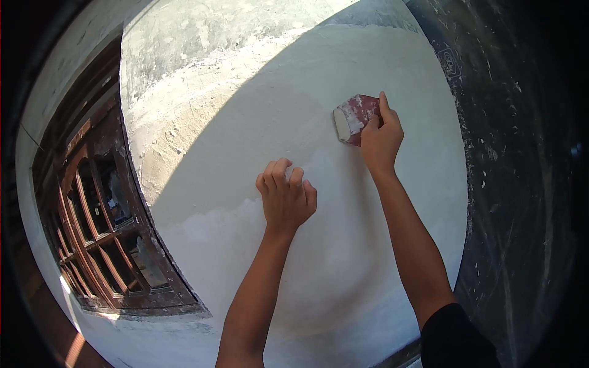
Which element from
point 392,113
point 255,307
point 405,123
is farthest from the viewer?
point 405,123

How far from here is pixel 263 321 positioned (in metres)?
0.236

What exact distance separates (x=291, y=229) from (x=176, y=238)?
25.7cm

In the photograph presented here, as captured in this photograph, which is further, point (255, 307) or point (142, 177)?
point (142, 177)

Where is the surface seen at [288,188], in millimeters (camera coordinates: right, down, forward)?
(-9, 0, 312)

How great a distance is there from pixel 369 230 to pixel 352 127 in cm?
23.5

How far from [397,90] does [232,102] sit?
37.8 cm

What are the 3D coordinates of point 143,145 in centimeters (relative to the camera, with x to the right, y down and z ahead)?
(-32.6, -9.4, 30.3)

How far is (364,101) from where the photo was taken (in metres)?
0.306

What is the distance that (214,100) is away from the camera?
1.041 feet

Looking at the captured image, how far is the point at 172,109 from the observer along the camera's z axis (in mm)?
304

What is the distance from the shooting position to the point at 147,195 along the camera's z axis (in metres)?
0.325

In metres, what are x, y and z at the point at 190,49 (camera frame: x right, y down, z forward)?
(-0.229, -0.306, 0.282)

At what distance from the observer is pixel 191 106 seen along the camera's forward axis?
0.312 meters

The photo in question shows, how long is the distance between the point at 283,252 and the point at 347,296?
0.263 m

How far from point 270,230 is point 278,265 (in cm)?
6.5

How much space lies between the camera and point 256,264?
0.290m

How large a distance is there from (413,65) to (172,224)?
723 mm

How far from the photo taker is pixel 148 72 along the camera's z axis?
0.896ft

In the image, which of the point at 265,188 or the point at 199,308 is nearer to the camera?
the point at 265,188

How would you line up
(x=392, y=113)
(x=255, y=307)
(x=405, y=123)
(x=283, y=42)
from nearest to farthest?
(x=255, y=307)
(x=392, y=113)
(x=283, y=42)
(x=405, y=123)

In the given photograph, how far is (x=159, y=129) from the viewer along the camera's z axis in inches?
12.06

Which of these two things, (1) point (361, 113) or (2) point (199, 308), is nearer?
(1) point (361, 113)
